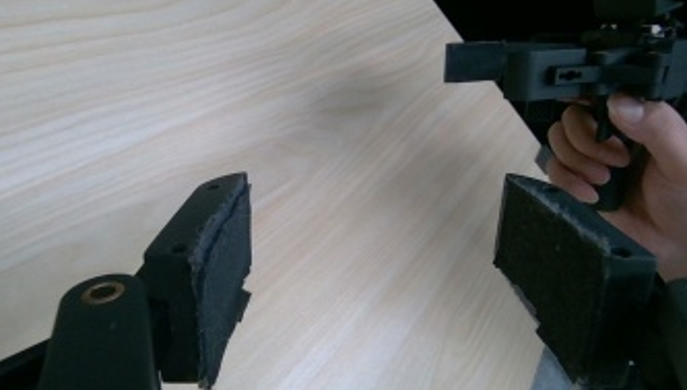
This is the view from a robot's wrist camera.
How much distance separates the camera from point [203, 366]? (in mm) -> It's roughly 74 millimetres from the lens.
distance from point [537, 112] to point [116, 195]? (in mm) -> They're about 239 millimetres apart.
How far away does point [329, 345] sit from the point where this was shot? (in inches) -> Its depth is about 9.9 inches.
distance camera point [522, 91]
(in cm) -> Approximately 21.2 centimetres.
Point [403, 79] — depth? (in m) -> 0.404 metres or so.
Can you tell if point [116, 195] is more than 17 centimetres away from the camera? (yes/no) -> Yes
